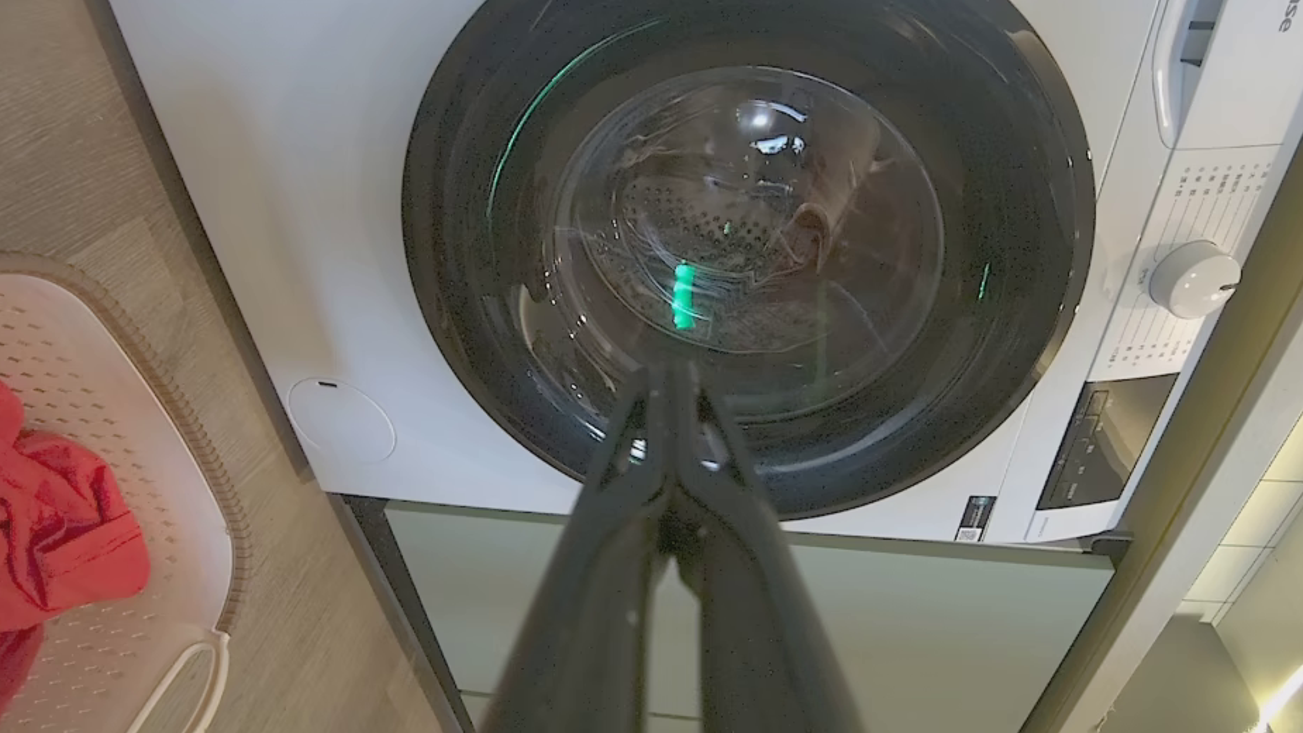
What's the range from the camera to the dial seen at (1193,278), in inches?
18.0 inches or so.
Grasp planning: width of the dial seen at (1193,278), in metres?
Looks like 0.050 metres.
